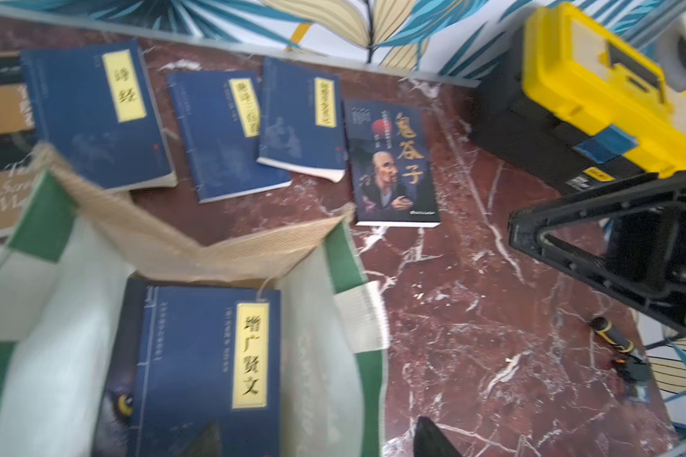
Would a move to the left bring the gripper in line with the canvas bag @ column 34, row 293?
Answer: Yes
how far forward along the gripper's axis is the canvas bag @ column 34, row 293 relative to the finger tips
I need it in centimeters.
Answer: About 6.5 centimeters
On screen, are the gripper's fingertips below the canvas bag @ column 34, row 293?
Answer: Yes
